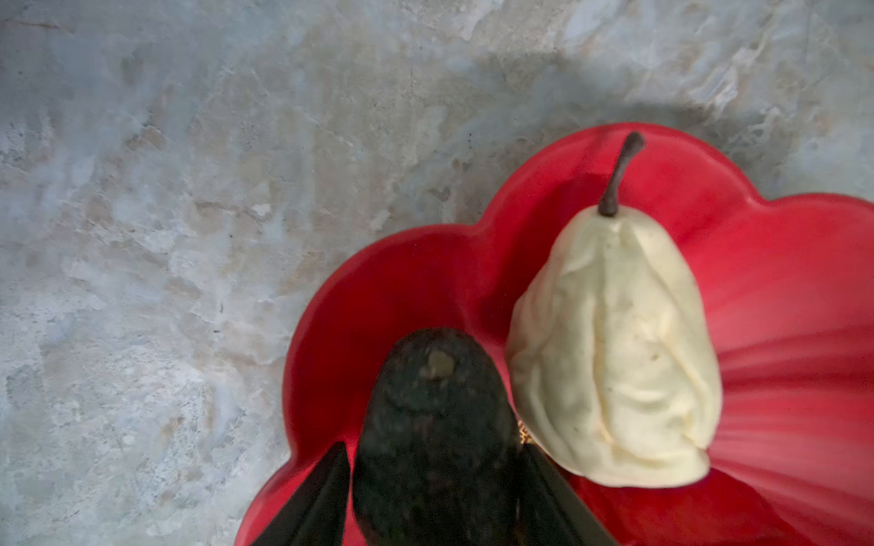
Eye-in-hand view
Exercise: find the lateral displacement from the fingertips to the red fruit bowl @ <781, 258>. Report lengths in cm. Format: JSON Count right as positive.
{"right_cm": 12.0}

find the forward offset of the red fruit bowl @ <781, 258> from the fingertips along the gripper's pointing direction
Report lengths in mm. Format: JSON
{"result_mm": 33}

